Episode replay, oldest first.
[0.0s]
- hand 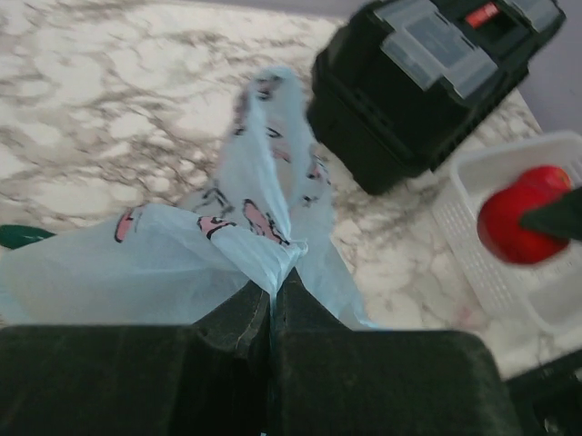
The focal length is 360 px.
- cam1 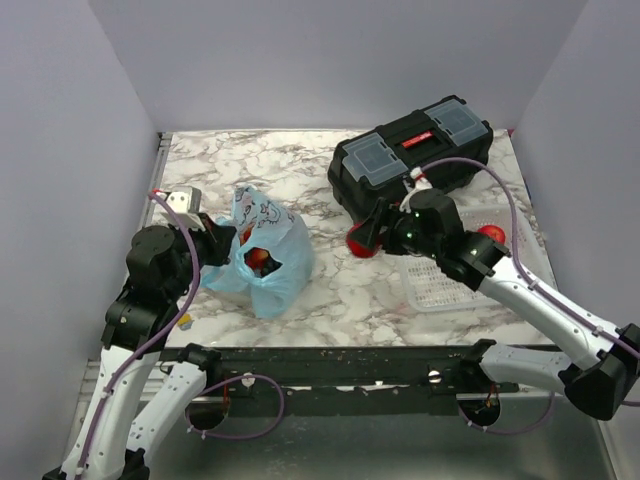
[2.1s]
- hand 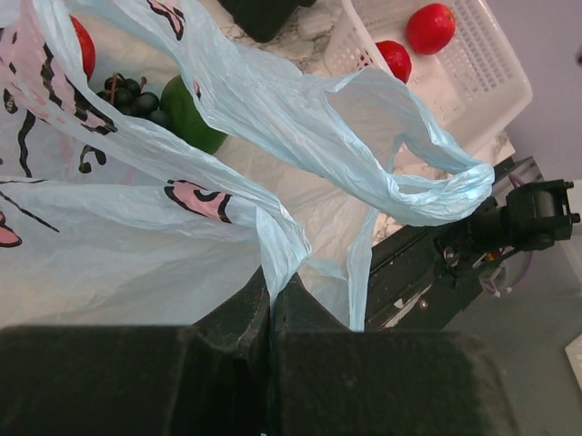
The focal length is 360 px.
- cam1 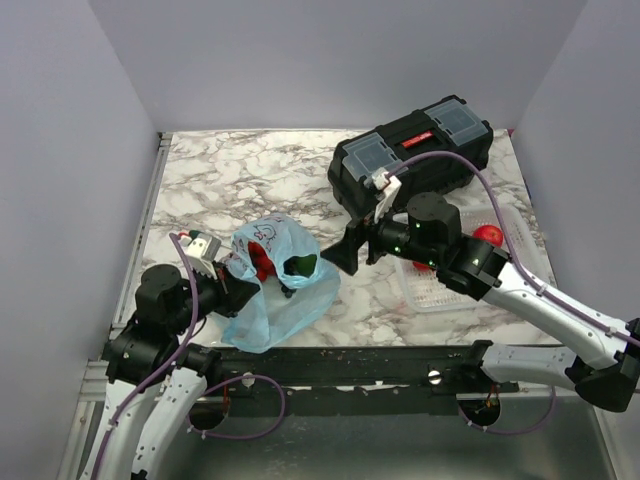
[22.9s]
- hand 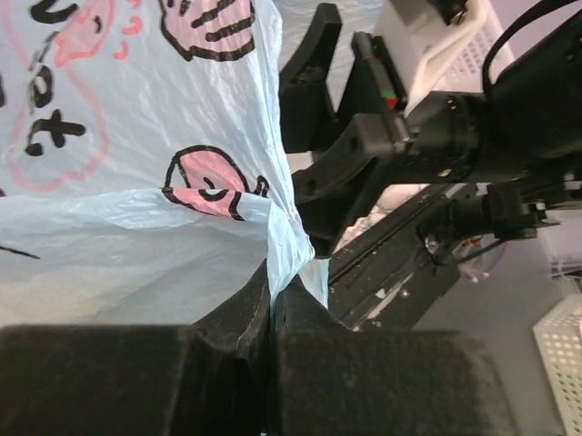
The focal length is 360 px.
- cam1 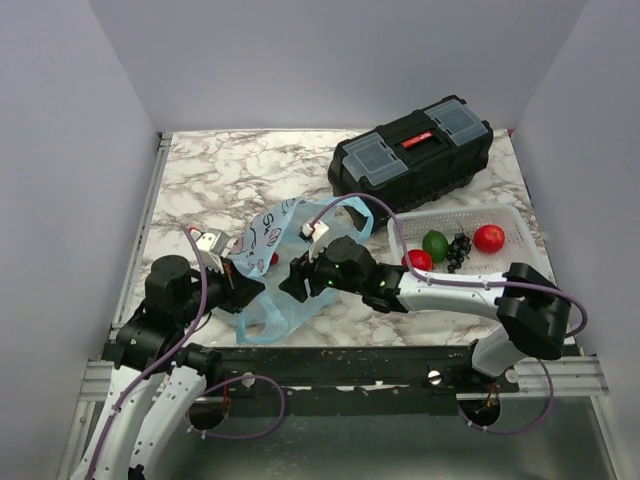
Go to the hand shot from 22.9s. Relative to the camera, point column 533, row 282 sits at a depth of 71.1 cm.
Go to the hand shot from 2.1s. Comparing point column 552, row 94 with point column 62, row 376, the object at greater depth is point column 552, row 94.
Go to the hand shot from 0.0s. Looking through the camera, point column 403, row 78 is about 40.3 cm away.
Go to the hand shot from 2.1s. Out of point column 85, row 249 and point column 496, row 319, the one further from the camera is point column 496, row 319.
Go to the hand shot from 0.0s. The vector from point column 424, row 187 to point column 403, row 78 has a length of 24.6 cm.
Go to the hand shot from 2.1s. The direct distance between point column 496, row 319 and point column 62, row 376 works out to 65.7 cm.
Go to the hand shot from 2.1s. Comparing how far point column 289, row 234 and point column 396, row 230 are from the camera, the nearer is point column 289, row 234.
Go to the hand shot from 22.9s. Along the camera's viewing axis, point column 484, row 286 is 61.0 cm out.
